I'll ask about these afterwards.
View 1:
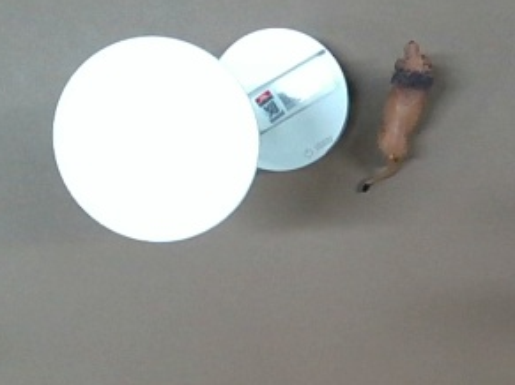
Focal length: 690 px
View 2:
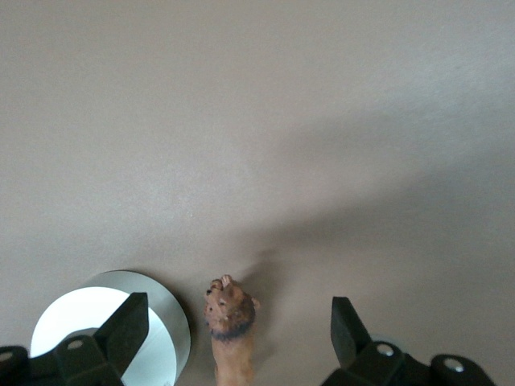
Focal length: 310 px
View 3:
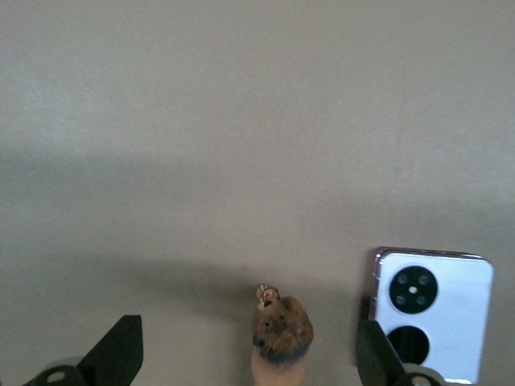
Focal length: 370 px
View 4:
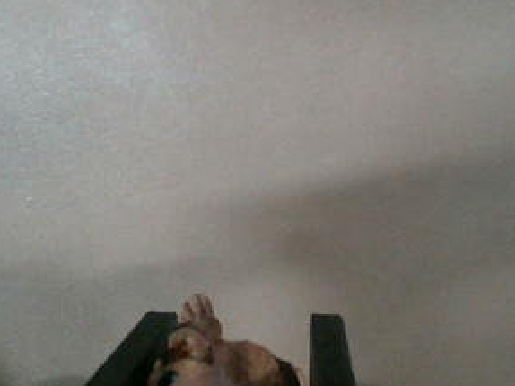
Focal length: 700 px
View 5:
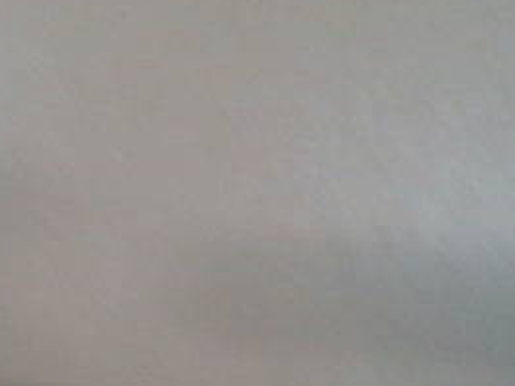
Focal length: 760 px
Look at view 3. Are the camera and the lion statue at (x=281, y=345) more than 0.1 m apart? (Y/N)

Y

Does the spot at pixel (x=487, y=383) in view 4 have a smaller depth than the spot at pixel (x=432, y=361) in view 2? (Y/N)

N

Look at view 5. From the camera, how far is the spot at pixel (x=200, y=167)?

0.211 m

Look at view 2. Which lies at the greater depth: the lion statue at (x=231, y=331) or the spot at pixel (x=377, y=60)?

the spot at pixel (x=377, y=60)

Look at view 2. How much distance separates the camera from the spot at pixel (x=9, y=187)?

0.263 m

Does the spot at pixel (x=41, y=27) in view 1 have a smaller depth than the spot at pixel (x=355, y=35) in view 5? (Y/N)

N

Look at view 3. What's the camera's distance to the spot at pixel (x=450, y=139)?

0.228 m

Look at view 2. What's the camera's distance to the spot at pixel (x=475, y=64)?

0.234 m

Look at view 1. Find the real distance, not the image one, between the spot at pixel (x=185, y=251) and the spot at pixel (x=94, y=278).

0.090 m

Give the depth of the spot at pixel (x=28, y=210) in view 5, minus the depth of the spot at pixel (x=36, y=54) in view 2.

-0.049 m

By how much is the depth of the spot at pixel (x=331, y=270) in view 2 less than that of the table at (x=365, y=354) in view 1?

0.367 m

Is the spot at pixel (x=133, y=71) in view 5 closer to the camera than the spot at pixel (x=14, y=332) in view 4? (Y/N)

Y

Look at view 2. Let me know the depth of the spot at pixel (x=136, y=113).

0.252 m

